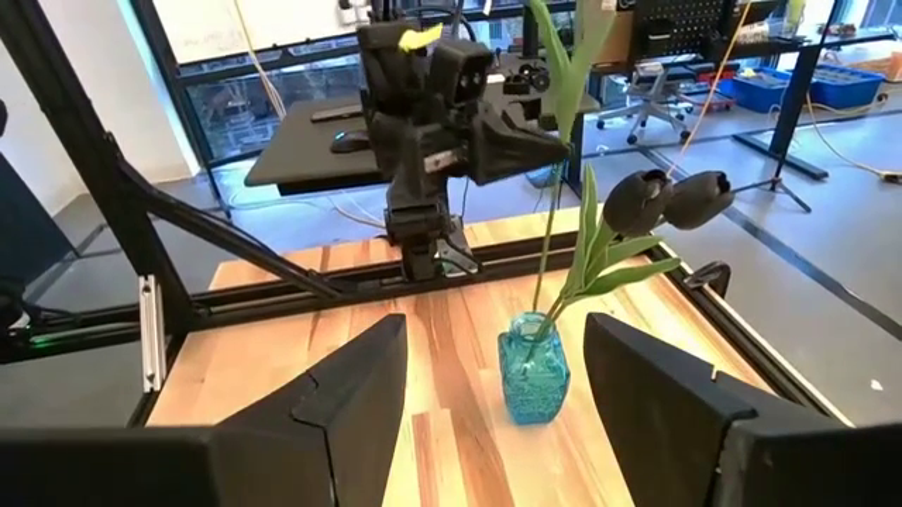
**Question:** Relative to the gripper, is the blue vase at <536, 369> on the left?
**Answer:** no

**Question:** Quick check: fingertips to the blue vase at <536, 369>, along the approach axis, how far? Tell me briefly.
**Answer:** About 286 mm along the axis.

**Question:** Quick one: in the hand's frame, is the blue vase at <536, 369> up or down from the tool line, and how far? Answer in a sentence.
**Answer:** The gripper should go 209 mm down.

